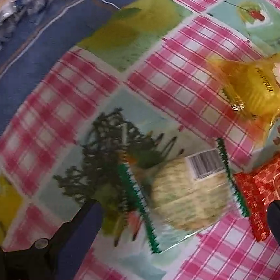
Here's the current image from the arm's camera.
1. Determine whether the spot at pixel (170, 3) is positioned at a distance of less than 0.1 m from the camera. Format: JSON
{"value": false}
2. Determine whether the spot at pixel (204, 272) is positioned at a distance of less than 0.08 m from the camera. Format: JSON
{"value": false}
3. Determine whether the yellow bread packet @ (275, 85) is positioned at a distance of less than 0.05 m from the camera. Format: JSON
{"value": false}
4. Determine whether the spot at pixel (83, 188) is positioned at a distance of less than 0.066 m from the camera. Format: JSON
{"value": false}
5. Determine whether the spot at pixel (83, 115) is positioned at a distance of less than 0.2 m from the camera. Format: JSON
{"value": true}
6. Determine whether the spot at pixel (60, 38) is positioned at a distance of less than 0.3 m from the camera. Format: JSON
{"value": true}
